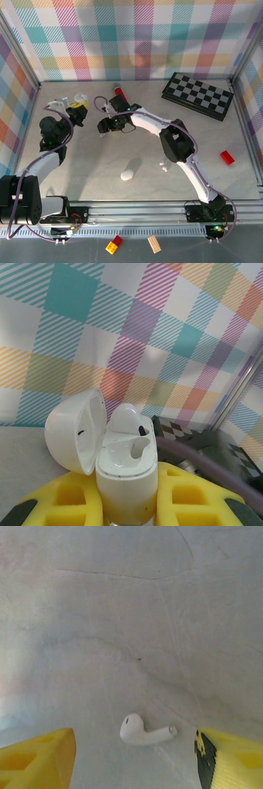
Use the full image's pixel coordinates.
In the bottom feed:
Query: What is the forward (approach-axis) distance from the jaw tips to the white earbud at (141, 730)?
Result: 2.7cm
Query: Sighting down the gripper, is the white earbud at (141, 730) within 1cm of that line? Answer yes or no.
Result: no
